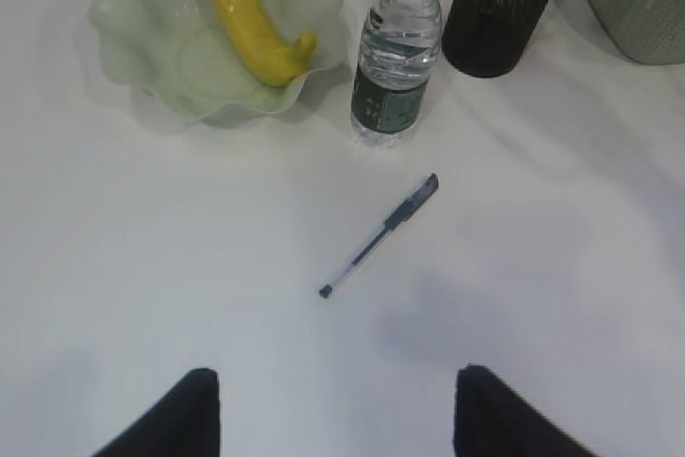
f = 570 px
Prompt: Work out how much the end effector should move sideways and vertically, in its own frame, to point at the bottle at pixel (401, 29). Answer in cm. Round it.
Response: right by 5 centimeters, up by 8 centimeters

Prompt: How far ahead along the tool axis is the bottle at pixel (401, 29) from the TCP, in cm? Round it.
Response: approximately 33 centimeters

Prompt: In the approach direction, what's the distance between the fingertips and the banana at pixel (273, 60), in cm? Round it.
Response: approximately 41 centimeters

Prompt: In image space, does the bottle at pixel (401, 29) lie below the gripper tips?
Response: no

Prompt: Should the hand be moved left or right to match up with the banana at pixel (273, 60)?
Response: left

